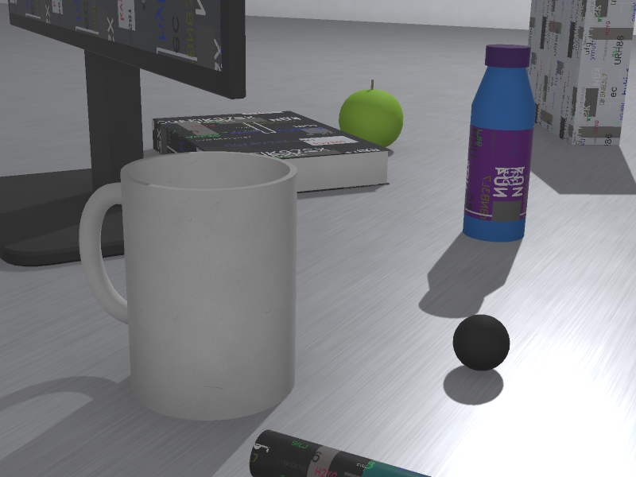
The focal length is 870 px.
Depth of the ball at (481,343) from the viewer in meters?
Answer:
approx. 0.399 m
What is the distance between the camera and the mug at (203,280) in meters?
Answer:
approx. 0.345 m
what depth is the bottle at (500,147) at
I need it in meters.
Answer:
approx. 0.590 m
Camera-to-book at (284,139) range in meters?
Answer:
approx. 0.794 m
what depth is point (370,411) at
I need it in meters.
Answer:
approx. 0.374 m
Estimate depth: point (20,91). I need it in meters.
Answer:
approx. 1.282 m
